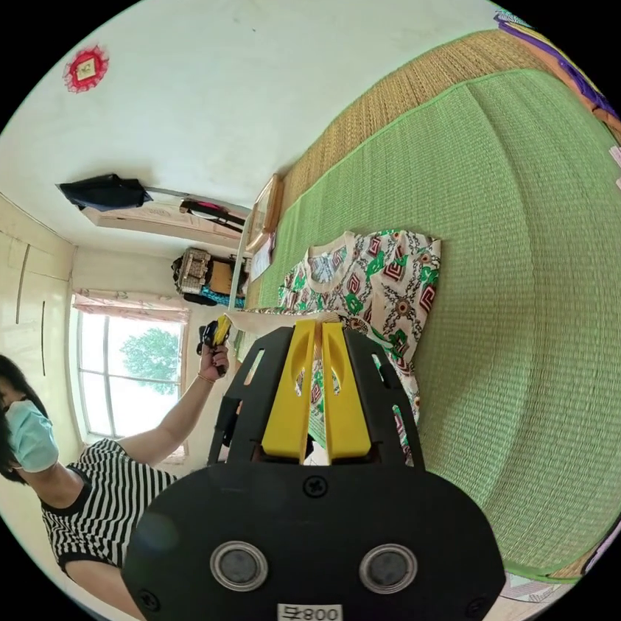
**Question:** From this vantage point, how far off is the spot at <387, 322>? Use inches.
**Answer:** 11.9 inches

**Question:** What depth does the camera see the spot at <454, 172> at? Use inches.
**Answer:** 9.1 inches

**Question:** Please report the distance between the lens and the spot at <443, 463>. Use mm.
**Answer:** 180 millimetres

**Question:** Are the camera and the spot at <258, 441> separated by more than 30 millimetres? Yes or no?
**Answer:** yes

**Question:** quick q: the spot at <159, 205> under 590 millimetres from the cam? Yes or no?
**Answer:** no

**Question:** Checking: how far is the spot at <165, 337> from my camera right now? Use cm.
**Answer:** 253.7 centimetres

